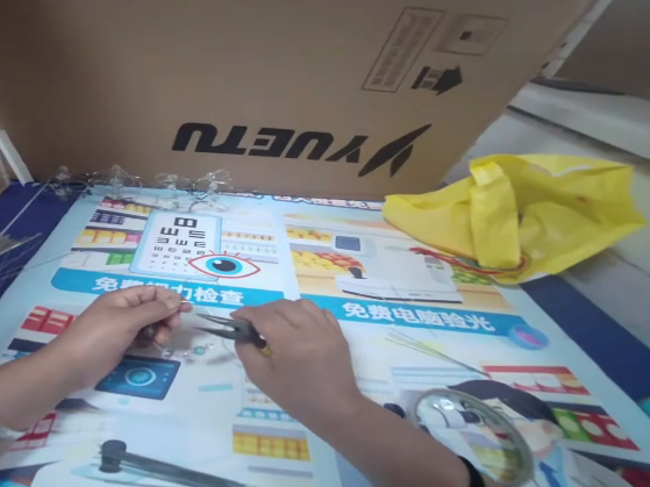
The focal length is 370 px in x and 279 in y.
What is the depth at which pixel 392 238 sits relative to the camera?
23.38 inches

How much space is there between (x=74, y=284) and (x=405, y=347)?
346 mm

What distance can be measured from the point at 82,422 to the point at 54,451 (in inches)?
1.07

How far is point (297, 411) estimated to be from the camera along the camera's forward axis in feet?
0.857

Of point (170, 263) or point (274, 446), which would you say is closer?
point (274, 446)

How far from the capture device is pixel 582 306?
0.608m

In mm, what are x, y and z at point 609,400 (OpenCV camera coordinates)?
(239, 188, 446)

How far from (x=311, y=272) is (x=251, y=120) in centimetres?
28.3

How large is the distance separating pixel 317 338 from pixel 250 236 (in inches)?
10.23

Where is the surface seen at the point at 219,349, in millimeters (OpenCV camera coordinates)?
(-95, 131, 333)

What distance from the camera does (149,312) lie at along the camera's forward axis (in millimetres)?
261

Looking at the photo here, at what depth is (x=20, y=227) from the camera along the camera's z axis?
36.5 cm

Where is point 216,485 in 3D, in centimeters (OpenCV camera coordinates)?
(-7.1, 21.6, 24.0)

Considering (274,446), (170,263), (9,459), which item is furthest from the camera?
(170,263)

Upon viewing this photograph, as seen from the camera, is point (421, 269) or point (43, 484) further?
point (421, 269)

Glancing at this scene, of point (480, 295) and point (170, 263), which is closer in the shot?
point (170, 263)

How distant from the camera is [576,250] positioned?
551mm

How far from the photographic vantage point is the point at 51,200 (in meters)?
0.436

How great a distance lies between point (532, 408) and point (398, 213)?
1.101ft

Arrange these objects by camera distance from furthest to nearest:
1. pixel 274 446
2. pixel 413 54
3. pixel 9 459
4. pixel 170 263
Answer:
pixel 413 54 → pixel 170 263 → pixel 274 446 → pixel 9 459

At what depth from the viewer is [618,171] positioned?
1.848 feet

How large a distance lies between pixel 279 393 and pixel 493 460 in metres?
0.186

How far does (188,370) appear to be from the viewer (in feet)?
0.989
